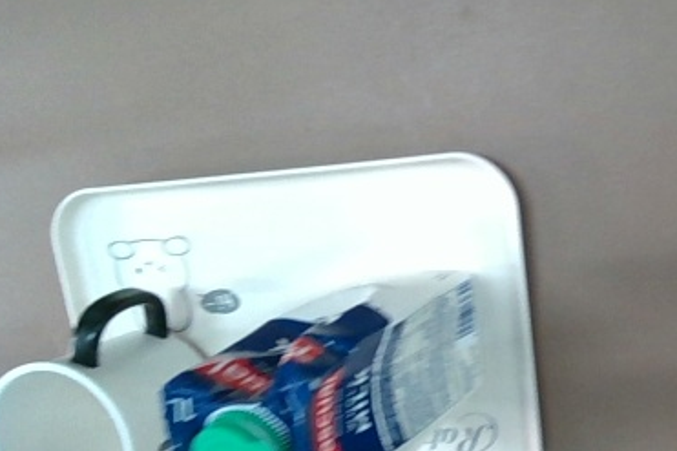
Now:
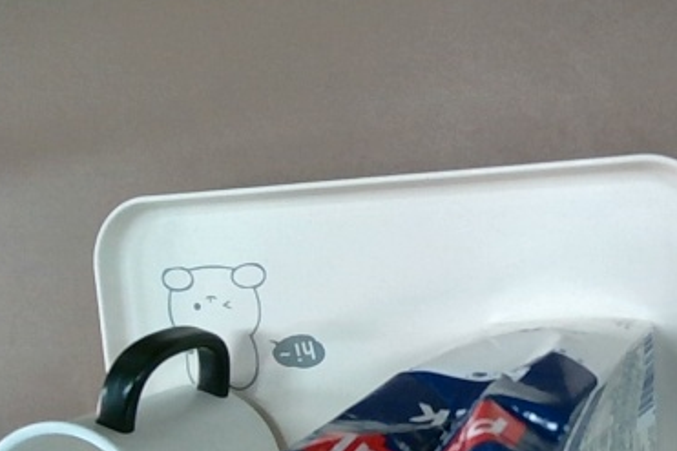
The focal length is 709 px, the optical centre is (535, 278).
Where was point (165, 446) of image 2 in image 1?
[124, 376]
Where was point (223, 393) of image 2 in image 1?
[164, 335]
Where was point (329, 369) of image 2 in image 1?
[245, 314]
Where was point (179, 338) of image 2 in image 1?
[126, 297]
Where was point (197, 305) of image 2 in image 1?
[139, 270]
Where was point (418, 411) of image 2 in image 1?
[274, 344]
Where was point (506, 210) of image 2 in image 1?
[363, 193]
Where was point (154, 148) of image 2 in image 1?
[92, 149]
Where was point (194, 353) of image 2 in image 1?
[139, 307]
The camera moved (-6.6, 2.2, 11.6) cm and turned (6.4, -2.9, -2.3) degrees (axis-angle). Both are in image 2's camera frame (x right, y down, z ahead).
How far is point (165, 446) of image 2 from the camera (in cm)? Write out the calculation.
Same point in image 1: (124, 376)
Lens distortion: small
Corrected for the turn = (124, 376) rotated by (-6.4, 2.9, 2.3) degrees = (158, 438)
Parallax in y = 438 - 446 = -8 px, too small to triangulate
Depth by eye ~ 28.5 cm
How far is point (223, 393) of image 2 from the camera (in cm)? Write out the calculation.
Same point in image 1: (164, 335)
Lens distortion: small
Corrected for the turn = (164, 335) rotated by (-6.4, 2.9, 2.3) degrees = (200, 399)
Parallax in x = 200 - 223 = -23 px
Pixels from centre = 200 - 535 = -335 px
Depth = (focal length * move right - pixels from centre * move ahead) / parallax = (709 * (-6.6) - (-335) * 11.6) / (-23) = (-4679.4 - (-3886)) / (-23) = -793.4 / (-23) = 34.5 cm
